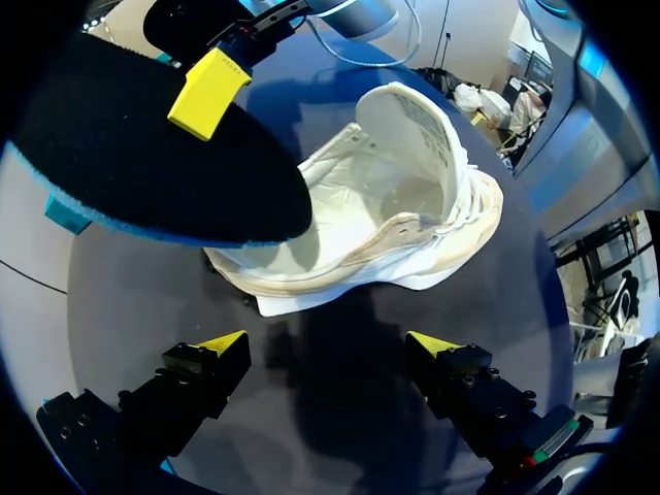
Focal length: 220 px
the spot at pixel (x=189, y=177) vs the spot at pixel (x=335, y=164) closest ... spot at pixel (x=189, y=177)
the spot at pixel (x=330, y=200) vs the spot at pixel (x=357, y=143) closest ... spot at pixel (x=357, y=143)
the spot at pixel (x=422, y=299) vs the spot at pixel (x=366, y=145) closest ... spot at pixel (x=366, y=145)
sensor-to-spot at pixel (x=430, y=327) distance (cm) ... 19.1
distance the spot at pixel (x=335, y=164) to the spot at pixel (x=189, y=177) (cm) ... 11.3
